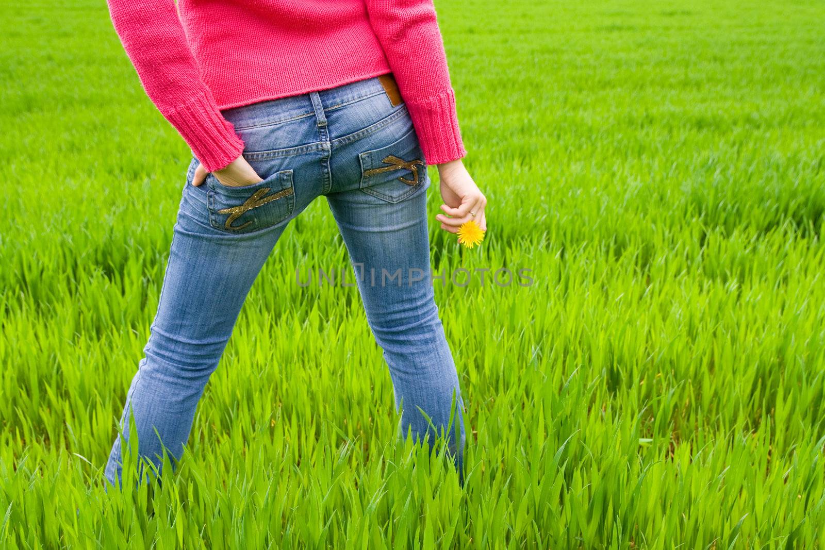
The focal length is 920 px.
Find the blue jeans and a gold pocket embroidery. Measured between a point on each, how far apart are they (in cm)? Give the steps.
Blue jeans: at (247, 233), depth: about 165.6 cm
Gold pocket embroidery: at (251, 204), depth: about 160.1 cm
Difference across the image: about 5.1 cm
Depth difference = 165.6 - 160.1 = 5.5 cm
Distance = sqrt(difference across the image^2 + depth difference^2) = sqrt(5.1^2 + 5.5^2) = 7.5 cm
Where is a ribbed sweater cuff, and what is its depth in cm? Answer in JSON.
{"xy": [207, 132], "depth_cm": 150.4}
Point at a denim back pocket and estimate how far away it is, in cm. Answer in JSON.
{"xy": [251, 203], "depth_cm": 160.0}
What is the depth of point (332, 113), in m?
1.60
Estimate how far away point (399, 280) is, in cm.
180.3
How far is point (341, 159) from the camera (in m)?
1.62
